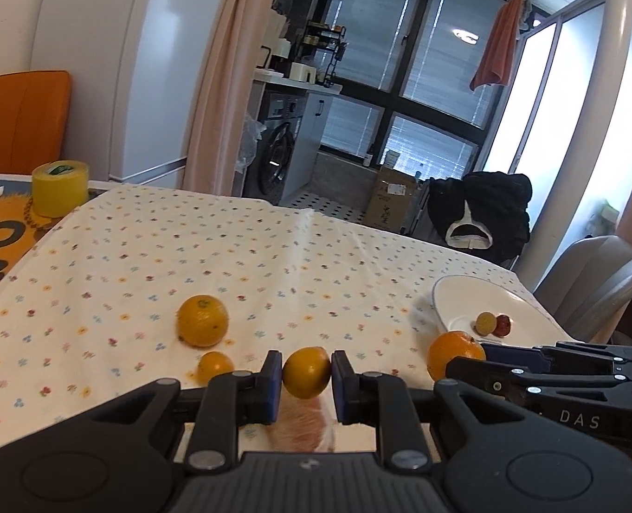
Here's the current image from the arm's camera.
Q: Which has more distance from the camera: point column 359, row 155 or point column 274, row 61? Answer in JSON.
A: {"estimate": "point column 359, row 155"}
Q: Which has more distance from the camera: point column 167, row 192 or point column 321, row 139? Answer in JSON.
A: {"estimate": "point column 321, row 139"}
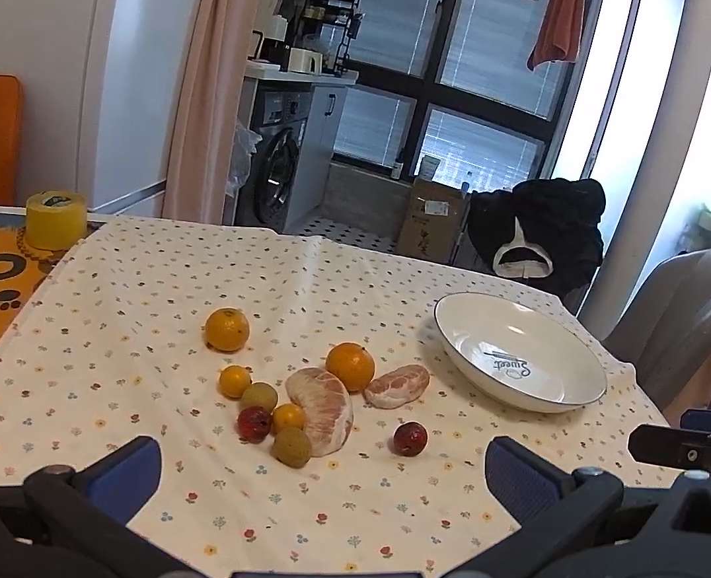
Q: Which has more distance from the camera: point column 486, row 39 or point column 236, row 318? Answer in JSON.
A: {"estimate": "point column 486, row 39"}
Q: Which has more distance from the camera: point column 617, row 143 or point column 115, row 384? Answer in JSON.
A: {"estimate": "point column 617, row 143"}
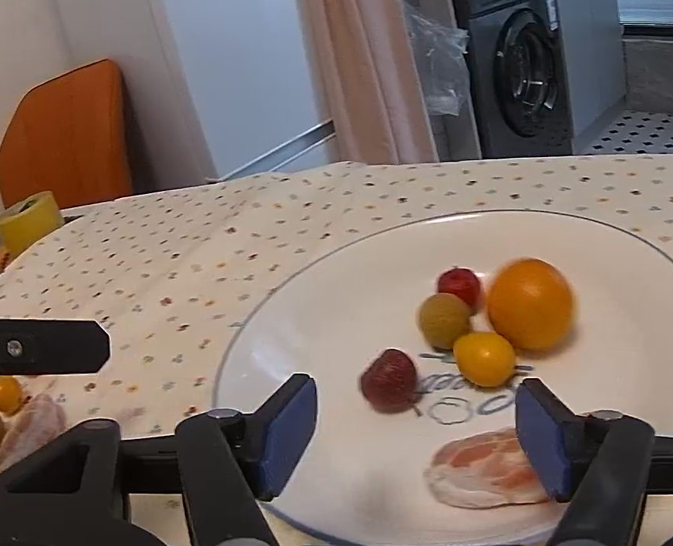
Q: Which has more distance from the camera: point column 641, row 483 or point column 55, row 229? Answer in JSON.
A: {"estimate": "point column 55, row 229"}
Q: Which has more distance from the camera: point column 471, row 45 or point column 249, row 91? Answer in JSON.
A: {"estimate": "point column 471, row 45"}
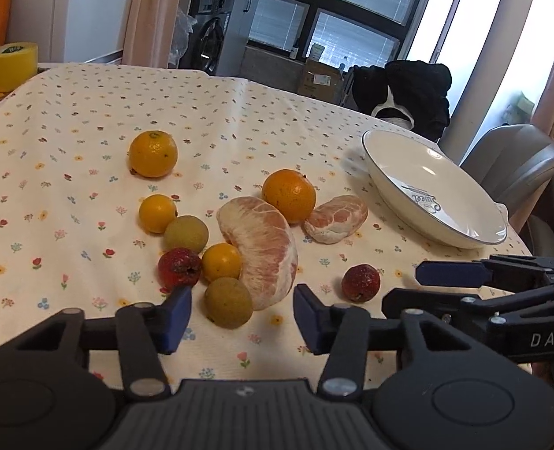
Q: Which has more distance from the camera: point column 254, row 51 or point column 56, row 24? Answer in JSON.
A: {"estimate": "point column 254, row 51"}
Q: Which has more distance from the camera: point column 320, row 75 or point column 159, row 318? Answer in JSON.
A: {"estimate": "point column 320, row 75"}
